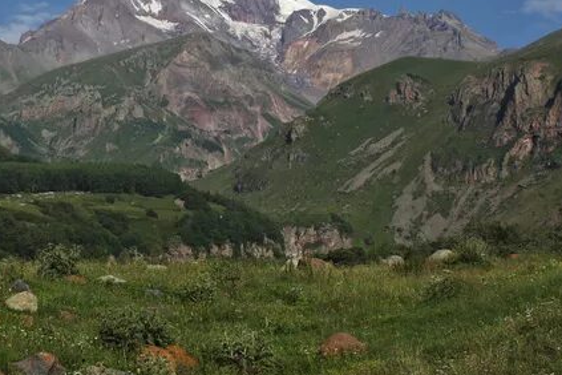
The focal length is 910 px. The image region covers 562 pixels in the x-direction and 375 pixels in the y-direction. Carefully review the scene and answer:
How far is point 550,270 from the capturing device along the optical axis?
3260 centimetres

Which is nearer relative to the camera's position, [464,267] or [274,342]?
[274,342]

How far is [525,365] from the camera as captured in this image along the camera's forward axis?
23.0m

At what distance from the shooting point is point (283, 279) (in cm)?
3803

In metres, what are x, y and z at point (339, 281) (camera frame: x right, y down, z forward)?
(2.24, 3.67, 36.62)

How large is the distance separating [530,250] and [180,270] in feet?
58.3

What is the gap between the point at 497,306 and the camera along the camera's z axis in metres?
29.0

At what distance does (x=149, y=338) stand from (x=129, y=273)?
11.9m

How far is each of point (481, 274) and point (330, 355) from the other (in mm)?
9922

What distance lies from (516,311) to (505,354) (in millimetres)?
4434

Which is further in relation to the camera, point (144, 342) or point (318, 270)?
point (318, 270)

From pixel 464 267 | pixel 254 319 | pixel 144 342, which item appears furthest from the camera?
pixel 464 267

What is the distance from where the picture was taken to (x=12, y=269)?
3547 cm

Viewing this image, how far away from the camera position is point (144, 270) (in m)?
39.0

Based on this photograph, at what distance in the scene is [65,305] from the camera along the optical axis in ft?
100

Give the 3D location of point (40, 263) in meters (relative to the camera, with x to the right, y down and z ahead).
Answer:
(-9.72, 3.10, 36.27)

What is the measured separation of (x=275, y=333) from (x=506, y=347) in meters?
8.52

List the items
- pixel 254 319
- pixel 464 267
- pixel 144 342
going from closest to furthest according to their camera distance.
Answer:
pixel 144 342
pixel 254 319
pixel 464 267

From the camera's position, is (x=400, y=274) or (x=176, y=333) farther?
(x=400, y=274)

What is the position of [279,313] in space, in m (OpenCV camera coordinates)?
(-0.10, 4.36, 32.26)

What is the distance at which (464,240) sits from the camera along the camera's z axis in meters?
48.3

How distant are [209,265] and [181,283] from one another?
16.8 ft

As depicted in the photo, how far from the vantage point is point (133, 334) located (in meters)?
26.4
